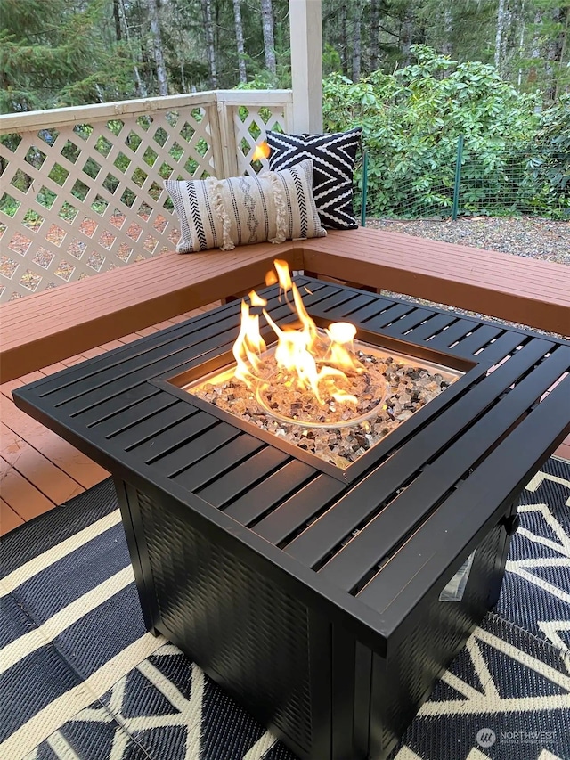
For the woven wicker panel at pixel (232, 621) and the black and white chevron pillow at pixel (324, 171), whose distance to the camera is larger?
The black and white chevron pillow
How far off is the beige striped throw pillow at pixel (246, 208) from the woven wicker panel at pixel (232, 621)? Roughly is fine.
1.5 m
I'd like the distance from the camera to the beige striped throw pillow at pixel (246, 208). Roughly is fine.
2.6 m
